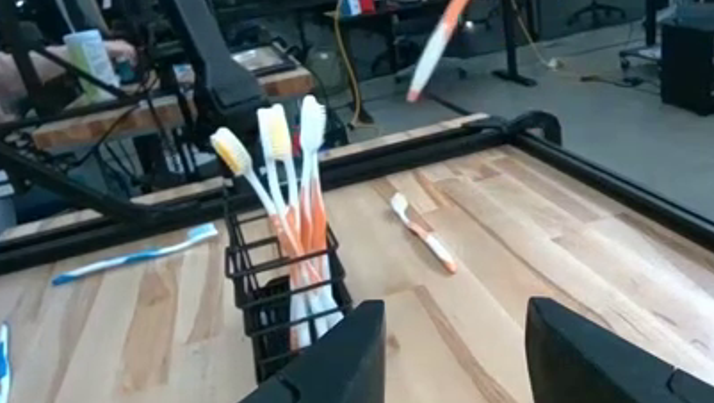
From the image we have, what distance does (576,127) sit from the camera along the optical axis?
3.254 metres

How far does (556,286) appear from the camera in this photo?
456 millimetres

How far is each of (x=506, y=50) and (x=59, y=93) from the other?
360.7 centimetres

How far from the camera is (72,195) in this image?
2.338ft

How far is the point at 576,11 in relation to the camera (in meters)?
4.792

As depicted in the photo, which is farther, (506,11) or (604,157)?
(506,11)

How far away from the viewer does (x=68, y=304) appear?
0.615 meters

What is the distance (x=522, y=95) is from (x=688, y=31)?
126.8cm

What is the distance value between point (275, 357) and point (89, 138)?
4.755 ft

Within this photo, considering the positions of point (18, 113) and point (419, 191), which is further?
point (18, 113)

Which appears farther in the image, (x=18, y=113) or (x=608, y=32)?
(x=608, y=32)

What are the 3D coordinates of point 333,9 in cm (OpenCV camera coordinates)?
(-14.2, -127.9, 395.8)

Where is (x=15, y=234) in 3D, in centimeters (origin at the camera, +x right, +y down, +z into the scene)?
(-45.7, 4.6, 81.7)

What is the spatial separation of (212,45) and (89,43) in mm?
1251

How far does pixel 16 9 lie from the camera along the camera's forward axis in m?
1.692

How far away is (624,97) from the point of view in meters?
3.617

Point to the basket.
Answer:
(282,287)

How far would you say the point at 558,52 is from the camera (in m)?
4.897
